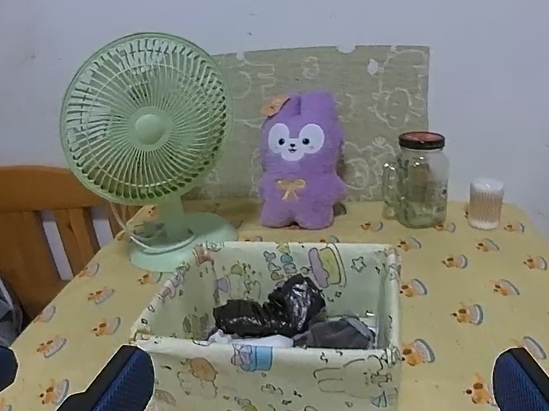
The depth of the green desk fan relative to the purple plush rabbit, from the camera's perspective: closer.
The depth of the fabric box at (305, 392) relative to the green desk fan, from the camera's perspective: closer.
For the purple plush rabbit to get to the green desk fan, it must be dragged across the image to the left.
For the purple plush rabbit versus the fabric box at (305, 392) in the camera frame, the vertical direction is up.
Horizontally in the image, the fabric box at (305, 392) is, relative to the green desk fan, to the right.
Sliding the green desk fan over to the purple plush rabbit would move it in the image in this vertical direction: down.
